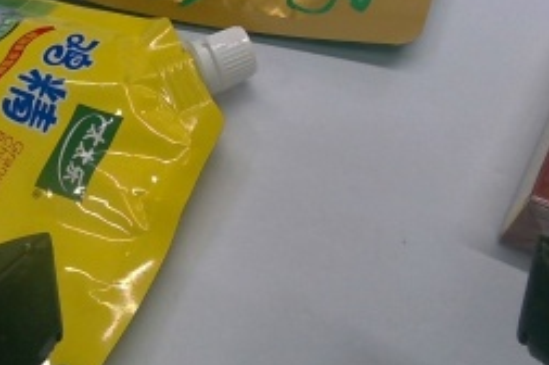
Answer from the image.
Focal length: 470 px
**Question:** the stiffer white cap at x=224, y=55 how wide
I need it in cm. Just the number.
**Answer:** 2.1

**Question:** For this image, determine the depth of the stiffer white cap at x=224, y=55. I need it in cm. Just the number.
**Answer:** 17.5

